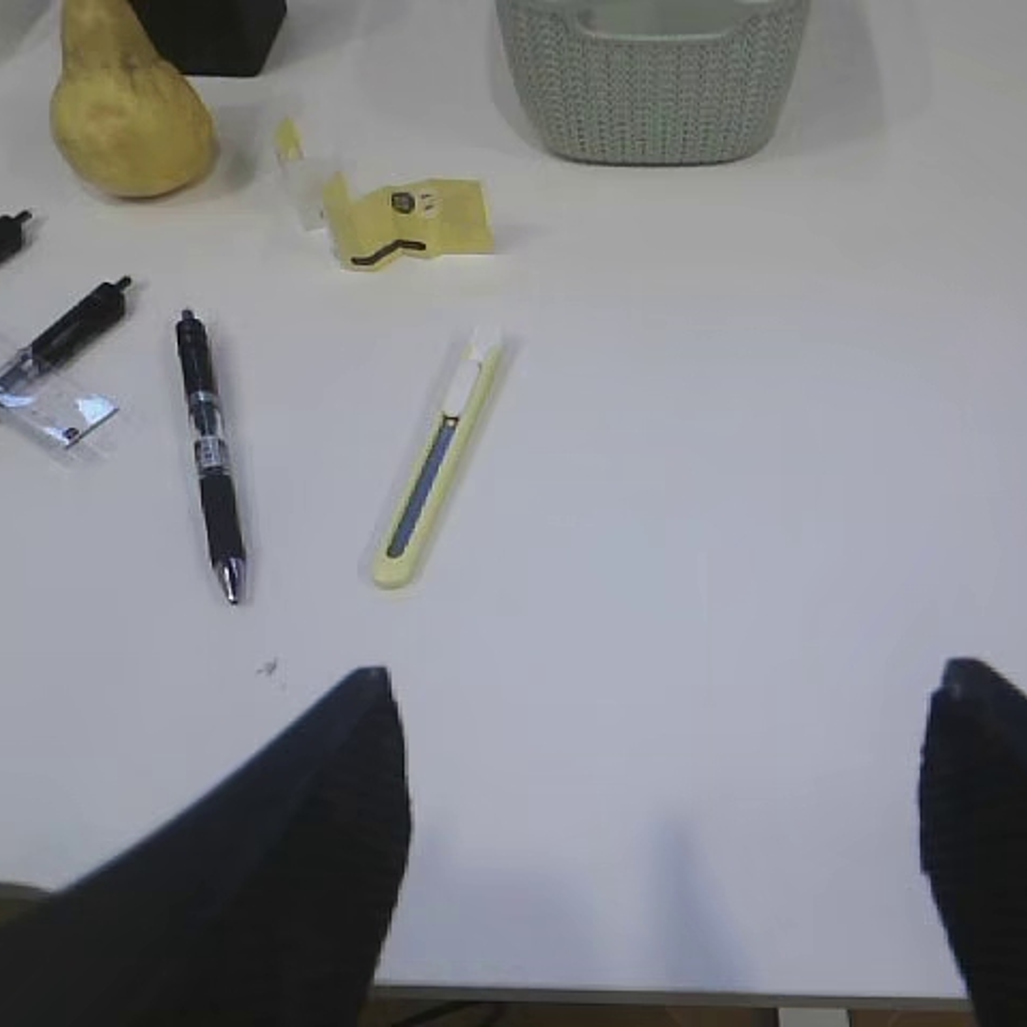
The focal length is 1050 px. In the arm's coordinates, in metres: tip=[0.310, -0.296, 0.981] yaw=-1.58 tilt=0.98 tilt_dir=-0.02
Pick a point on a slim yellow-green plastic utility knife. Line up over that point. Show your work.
Slim yellow-green plastic utility knife: at (431, 482)
Going straight down, the gripper lands at: (635, 952)
Gap right in the picture ~ -0.077 m
Gap up in the picture ~ 0.166 m
Picture right, in the arm's axes = (cos(yaw), sin(yaw)) = (cos(-1.58), sin(-1.58)) = (-0.009, -1.000)
Picture up, in the arm's axes = (-sin(yaw), cos(yaw)) = (1.000, -0.009)
Move = gap right * picture right + gap up * picture up = -0.077 * (-0.009, -1.000) + 0.166 * (1.000, -0.009) = (0.167, 0.076) m
New position = tip + move = (0.310, -0.296) + (0.167, 0.076) = (0.477, -0.220) m
Distance to move = sqrt(0.167**2 + 0.076**2) = 0.183 m
Lined up to begin with (within 0.02 m)? 0.183 >= 0.02, so no
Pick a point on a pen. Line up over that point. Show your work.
Pen: at (191, 341)
Going straight down, the gripper lands at: (635, 952)
Gap right in the picture ~ -0.179 m
Gap up in the picture ~ 0.233 m
Picture right, in the arm's axes = (cos(yaw), sin(yaw)) = (cos(-1.58), sin(-1.58)) = (-0.009, -1.000)
Picture up, in the arm's axes = (-sin(yaw), cos(yaw)) = (1.000, -0.009)
Move = gap right * picture right + gap up * picture up = -0.179 * (-0.009, -1.000) + 0.233 * (1.000, -0.009) = (0.235, 0.177) m
New position = tip + move = (0.310, -0.296) + (0.235, 0.177) = (0.545, -0.119) m
Distance to move = sqrt(0.235**2 + 0.177**2) = 0.294 m
Lined up to begin with (within 0.02 m)? 0.294 >= 0.02, so no
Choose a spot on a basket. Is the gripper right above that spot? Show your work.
Basket: at (625, 80)
Going straight down, the gripper lands at: (635, 952)
Gap right in the picture ~ -0.003 m
Gap up in the picture ~ 0.363 m
Picture right, in the arm's axes = (cos(yaw), sin(yaw)) = (cos(-1.58), sin(-1.58)) = (-0.009, -1.000)
Picture up, in the arm's axes = (-sin(yaw), cos(yaw)) = (1.000, -0.009)
Move = gap right * picture right + gap up * picture up = -0.003 * (-0.009, -1.000) + 0.363 * (1.000, -0.009) = (0.363, 0.000) m
New position = tip + move = (0.310, -0.296) + (0.363, 0.000) = (0.673, -0.296) m
Distance to move = sqrt(0.363**2 + 0.000**2) = 0.363 m
Lined up (within 0.02 m)? 0.363 >= 0.02, so no
